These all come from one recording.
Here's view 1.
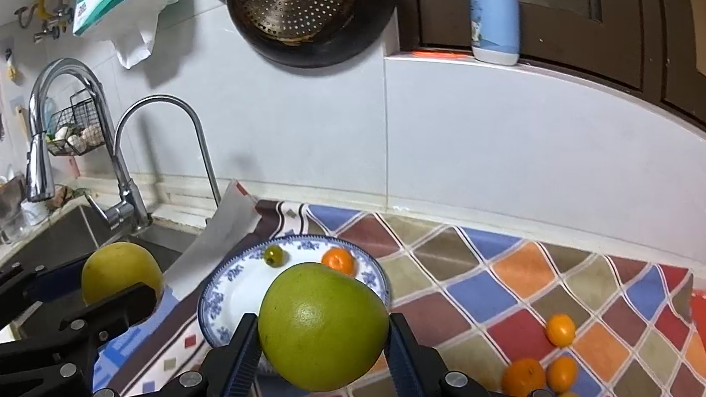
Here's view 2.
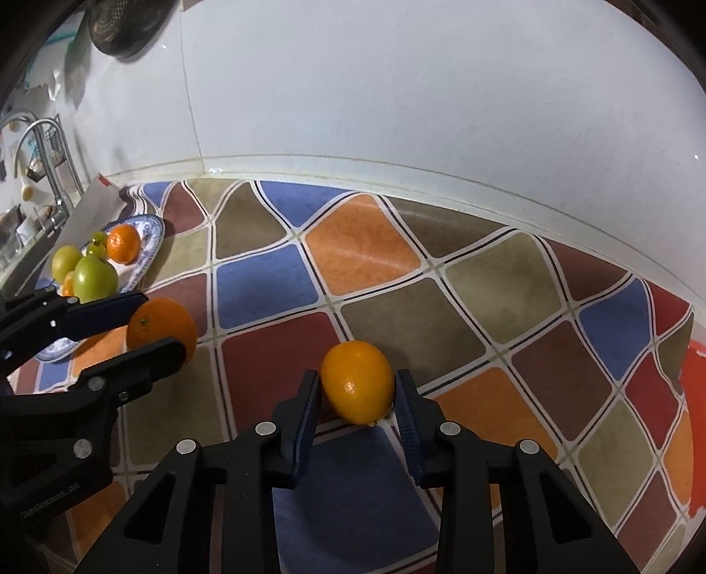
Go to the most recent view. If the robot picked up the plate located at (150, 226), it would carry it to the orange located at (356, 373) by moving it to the right in the frame.
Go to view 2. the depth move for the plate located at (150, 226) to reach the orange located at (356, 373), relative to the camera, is closer
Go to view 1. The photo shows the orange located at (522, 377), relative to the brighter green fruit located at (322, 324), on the right.
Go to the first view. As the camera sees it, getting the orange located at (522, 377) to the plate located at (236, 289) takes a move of 27.4 cm left, 5.3 cm up and 16.6 cm forward.
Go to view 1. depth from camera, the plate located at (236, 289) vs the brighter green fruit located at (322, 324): farther
